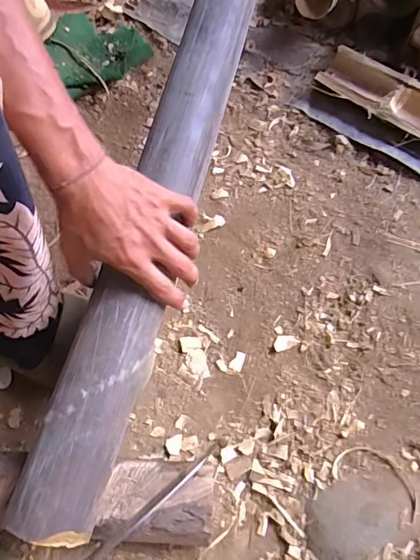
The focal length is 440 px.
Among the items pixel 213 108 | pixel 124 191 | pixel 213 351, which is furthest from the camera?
pixel 213 351

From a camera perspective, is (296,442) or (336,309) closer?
(296,442)

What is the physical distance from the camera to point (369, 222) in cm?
58.1

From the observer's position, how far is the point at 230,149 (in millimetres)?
640

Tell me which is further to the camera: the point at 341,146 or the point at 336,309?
the point at 341,146

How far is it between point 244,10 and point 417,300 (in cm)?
39.2

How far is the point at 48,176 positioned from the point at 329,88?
45.5 cm

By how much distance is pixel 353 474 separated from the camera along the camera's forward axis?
18.39 inches

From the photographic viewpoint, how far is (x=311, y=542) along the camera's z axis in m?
0.441

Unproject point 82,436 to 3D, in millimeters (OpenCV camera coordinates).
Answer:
(-105, 128, 367)

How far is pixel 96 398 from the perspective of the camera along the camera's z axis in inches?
14.80

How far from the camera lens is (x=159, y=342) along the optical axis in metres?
0.529

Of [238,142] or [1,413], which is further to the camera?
[238,142]

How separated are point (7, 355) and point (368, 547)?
16.09 inches

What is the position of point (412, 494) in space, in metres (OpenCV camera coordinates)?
(0.203, 0.215, 0.457)

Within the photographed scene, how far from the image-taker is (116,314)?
39.9cm

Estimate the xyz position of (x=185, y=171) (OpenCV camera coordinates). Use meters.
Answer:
(-0.025, -0.110, 0.440)

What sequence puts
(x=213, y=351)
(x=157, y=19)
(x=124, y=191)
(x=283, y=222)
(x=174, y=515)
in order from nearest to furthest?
(x=124, y=191) → (x=174, y=515) → (x=213, y=351) → (x=283, y=222) → (x=157, y=19)

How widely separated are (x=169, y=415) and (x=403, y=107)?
0.516m

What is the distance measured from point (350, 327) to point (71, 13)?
67.4cm

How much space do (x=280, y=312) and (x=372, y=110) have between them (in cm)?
30.8

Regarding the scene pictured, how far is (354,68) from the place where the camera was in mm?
631

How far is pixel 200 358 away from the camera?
1.717 feet
